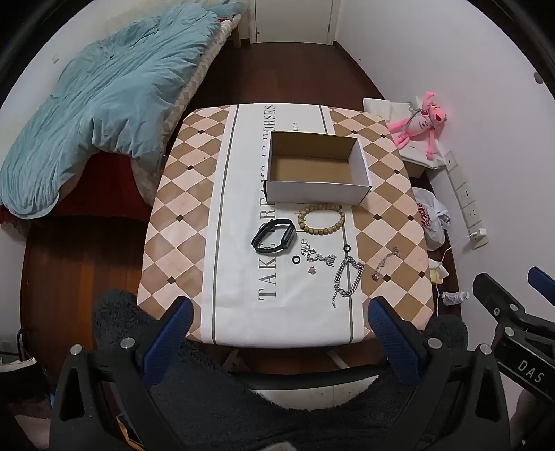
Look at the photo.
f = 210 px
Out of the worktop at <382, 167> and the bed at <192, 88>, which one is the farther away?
The bed.
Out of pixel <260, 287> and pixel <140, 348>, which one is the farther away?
Pixel <260, 287>.
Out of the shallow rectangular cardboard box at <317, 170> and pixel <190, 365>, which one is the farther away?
The shallow rectangular cardboard box at <317, 170>.
